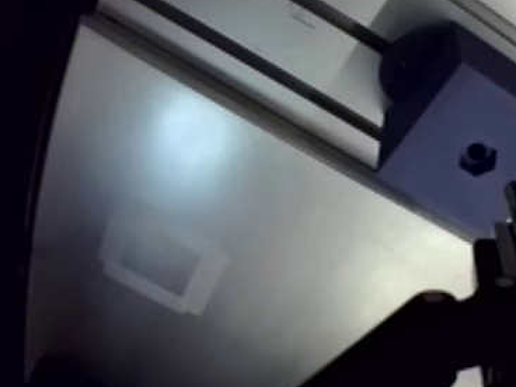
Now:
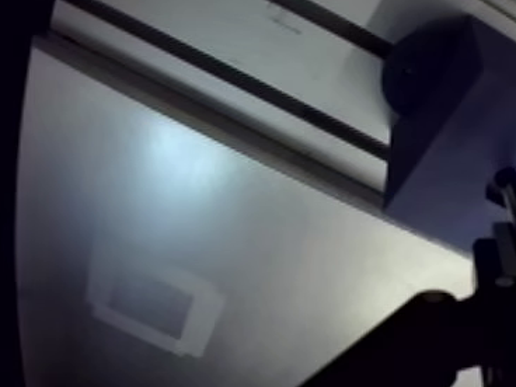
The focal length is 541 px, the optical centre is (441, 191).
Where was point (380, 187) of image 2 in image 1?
[373, 163]
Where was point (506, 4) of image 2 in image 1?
[485, 15]
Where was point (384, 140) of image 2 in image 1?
[379, 123]
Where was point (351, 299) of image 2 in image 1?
[340, 262]
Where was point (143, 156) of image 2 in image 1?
[170, 125]
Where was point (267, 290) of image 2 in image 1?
[266, 252]
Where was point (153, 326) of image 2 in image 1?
[159, 283]
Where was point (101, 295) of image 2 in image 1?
[114, 253]
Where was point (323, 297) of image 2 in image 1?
[315, 260]
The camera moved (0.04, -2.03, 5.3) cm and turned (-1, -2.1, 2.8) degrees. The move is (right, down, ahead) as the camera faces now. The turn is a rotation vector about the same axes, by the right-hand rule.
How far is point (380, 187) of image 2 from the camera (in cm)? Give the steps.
In image 1: (373, 163)
Lens distortion: small
Corrected for the turn = (373, 163) rotated by (1, 2.1, -2.8) degrees = (391, 157)
Shift in y = 157 - 187 = -30 px
Pixels from centre = 157 - 191 = -34 px
Depth = (focal length * move down - pixels from centre * move ahead) / shift = (541 * (-2.03) - (-34) * 5.3) / (-30) = (-1098.23 - (-180.2)) / (-30) = -918.03 / (-30) = 30.6 cm
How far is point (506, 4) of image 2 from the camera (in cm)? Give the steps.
In image 1: (485, 15)
Lens distortion: too large to triangulate
Depth by eye: about 24.6 cm
